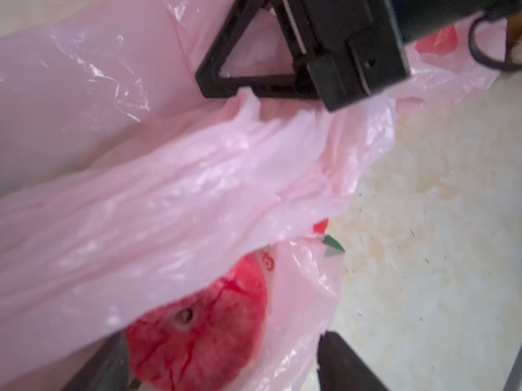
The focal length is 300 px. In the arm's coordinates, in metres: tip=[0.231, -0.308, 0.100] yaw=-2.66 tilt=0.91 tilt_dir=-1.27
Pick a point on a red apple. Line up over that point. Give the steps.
Red apple: at (197, 342)
Going straight down, the gripper lands at: (202, 344)
Offset right in the image ~ -0.002 m
Offset up in the image ~ 0.001 m
Image right, in the arm's axes = (cos(yaw), sin(yaw)) = (cos(-2.66), sin(-2.66)) = (-0.886, -0.463)
Image up, in the arm's axes = (-sin(yaw), cos(yaw)) = (0.463, -0.886)
Move = offset right * image right + offset up * image up = -0.002 * (-0.886, -0.463) + 0.001 * (0.463, -0.886) = (0.002, 0.000) m
Target = tip + move = (0.231, -0.308) + (0.002, 0.000) = (0.233, -0.308) m
Length of the move = sqrt(0.002**2 + 0.000**2) = 0.002 m
Lined up before moving (within 0.02 m)? 0.002 < 0.02, so yes
